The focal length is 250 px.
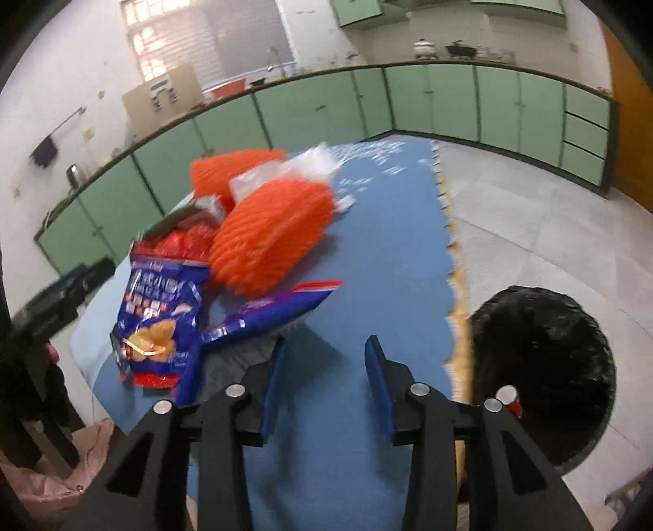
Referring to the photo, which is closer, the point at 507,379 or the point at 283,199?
the point at 283,199

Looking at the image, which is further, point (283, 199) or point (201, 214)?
point (201, 214)

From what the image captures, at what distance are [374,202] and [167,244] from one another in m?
0.234

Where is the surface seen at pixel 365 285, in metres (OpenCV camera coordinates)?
(0.030, 0.006, 0.194)

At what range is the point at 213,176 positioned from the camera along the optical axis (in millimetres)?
269

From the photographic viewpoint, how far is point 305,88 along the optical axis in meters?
1.487

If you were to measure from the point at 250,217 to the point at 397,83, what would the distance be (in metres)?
2.519

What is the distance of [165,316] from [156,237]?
0.105m

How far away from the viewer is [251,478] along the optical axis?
0.105 m

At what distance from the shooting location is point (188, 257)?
0.215 m

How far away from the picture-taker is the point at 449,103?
1.562 m

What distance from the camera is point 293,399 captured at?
0.460 ft

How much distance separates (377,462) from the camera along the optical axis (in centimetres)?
10.3

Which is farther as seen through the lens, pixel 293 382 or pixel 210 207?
pixel 210 207

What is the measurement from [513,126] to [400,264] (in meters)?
2.057

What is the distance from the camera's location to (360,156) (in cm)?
40.6

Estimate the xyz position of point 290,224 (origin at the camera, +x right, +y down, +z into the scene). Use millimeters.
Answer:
(-27, -40, 184)
